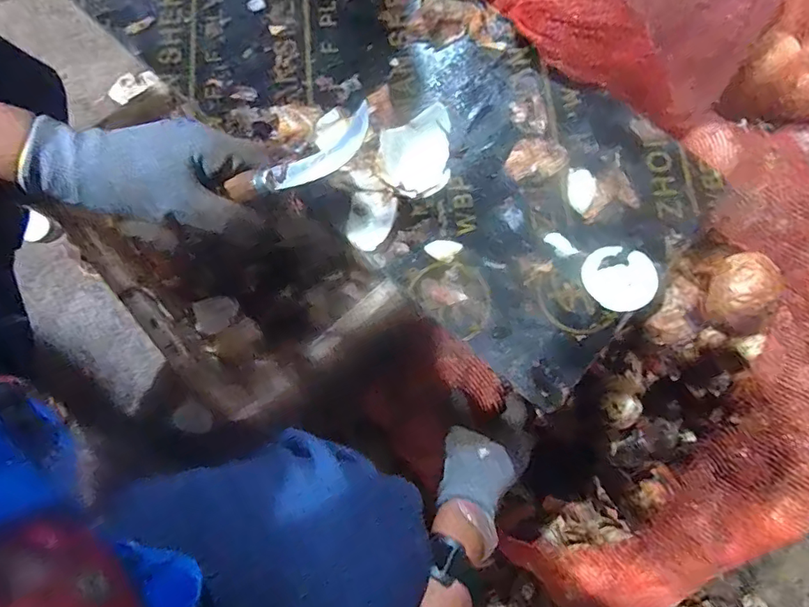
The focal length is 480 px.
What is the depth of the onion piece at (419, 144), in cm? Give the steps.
Edge pixels: (431, 104), (431, 195)
Real span ≈ 8.9 cm
Span in pixels = 195 - 104 = 91 px
Distance = focal length * real span / span in pixels = 480 * 8.9 / 91 = 46.9 cm
